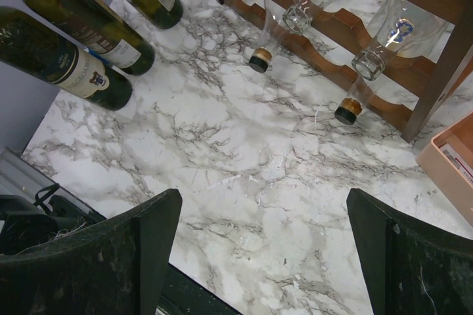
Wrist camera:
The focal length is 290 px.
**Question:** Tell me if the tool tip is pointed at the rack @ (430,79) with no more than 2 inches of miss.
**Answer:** No

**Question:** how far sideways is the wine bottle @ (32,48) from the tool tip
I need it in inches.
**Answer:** Left 12.6 inches

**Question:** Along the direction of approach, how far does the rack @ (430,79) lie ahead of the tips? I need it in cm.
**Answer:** 12.2 centimeters

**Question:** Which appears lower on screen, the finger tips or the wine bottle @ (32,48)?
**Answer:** The finger tips

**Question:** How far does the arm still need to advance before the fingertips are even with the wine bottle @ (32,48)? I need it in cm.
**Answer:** 27.7 centimeters

